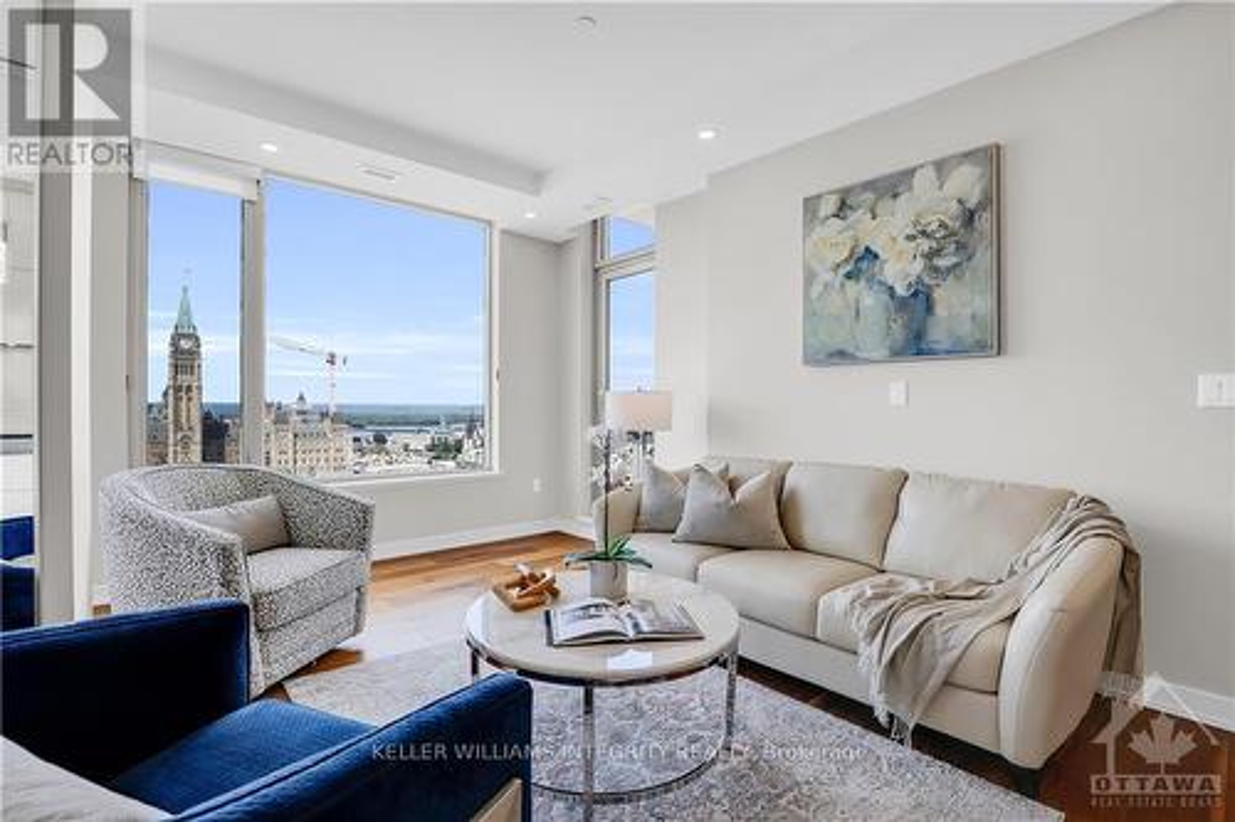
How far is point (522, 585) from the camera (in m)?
2.17
